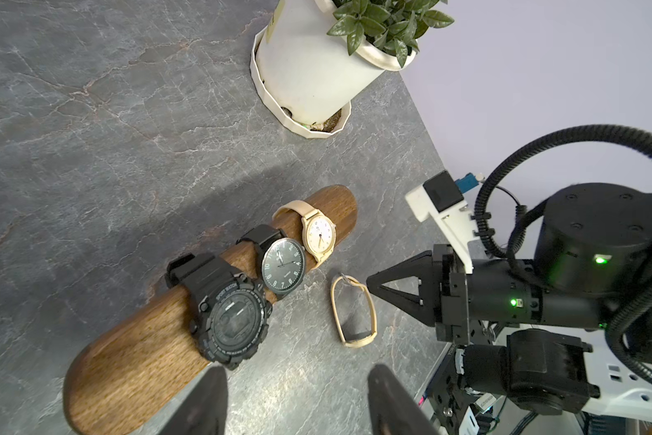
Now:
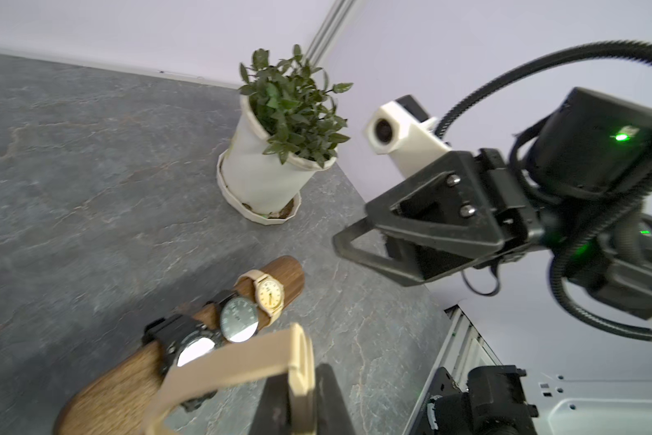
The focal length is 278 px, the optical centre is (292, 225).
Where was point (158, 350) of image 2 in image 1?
[186, 301]
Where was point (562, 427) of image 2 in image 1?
[621, 410]
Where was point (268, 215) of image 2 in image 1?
[310, 126]
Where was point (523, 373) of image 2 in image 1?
[588, 349]
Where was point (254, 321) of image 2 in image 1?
[300, 267]
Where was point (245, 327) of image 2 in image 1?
[289, 274]
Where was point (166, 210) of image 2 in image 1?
[189, 108]
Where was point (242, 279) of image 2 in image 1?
[286, 211]
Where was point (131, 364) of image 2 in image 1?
[154, 318]
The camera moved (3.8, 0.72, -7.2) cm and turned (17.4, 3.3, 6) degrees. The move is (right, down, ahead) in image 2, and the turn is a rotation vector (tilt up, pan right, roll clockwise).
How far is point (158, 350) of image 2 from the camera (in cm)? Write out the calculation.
In image 1: (186, 301)
Lens distortion: small, but non-square pixels can throw off triangulation
Depth by eye ~ 21.7 cm
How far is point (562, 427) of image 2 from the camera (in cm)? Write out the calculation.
In image 1: (621, 410)
Lens distortion: small, but non-square pixels can throw off triangulation
Depth by eye ~ 31.0 cm
